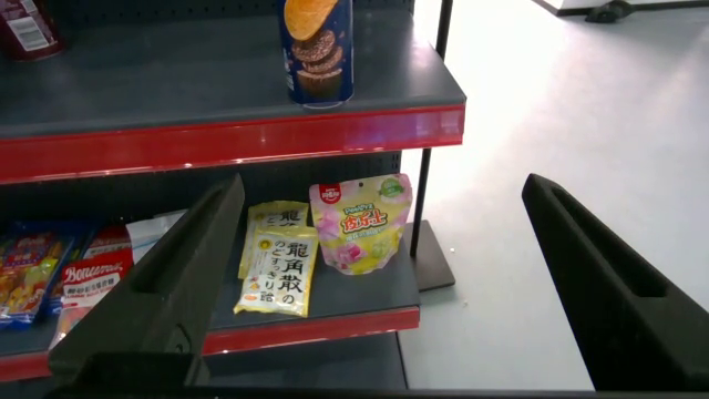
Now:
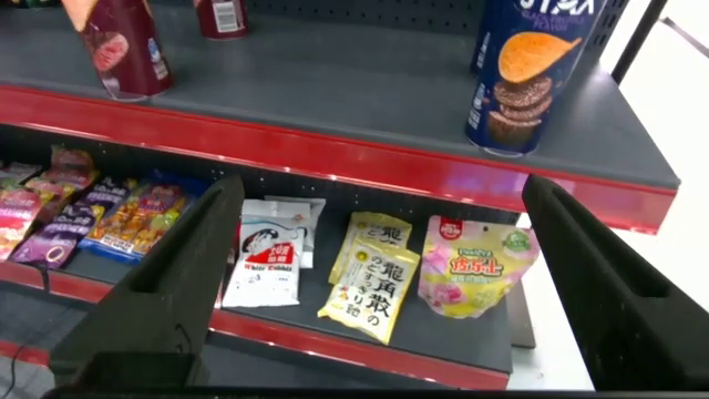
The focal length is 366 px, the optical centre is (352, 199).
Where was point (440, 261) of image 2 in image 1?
[331, 225]
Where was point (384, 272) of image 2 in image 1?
[290, 252]
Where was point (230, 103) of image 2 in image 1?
[50, 119]
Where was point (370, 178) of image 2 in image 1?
[213, 158]
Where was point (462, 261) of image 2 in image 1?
[350, 219]
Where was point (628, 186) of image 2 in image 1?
[429, 109]
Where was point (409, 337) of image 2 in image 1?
[325, 304]
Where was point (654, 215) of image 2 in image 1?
[454, 129]
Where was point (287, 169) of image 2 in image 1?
[129, 169]
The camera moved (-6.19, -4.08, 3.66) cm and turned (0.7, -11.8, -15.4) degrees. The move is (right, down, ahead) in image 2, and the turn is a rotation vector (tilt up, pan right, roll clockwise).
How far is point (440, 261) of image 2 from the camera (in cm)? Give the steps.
Match in image 1: (331, 225)
Lens distortion: small
Without the rotation = (331, 225) rotated by (-0.7, 11.8, 15.4) degrees = (399, 233)
Shift in x = 399 - 440 = -41 px
Pixels from centre = 399 - 352 = 47 px
Depth = (focal length * move right - pixels from centre * move ahead) / shift = (366 * (-6.19) - 47 * 3.66) / (-41) = (-2265.54 - 172.02) / (-41) = -2437.56 / (-41) = 59.5 cm
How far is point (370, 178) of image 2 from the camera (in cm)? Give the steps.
Match in image 1: (213, 158)
Lens distortion: small
Without the rotation = (213, 158) rotated by (-0.7, 11.8, 15.4) degrees = (308, 141)
Shift in x = 308 - 370 = -62 px
Pixels from centre = 308 - 352 = -44 px
Depth = (focal length * move right - pixels from centre * move ahead) / shift = (366 * (-6.19) - (-44) * 3.66) / (-62) = (-2265.54 - (-161.04)) / (-62) = -2104.5 / (-62) = 33.9 cm
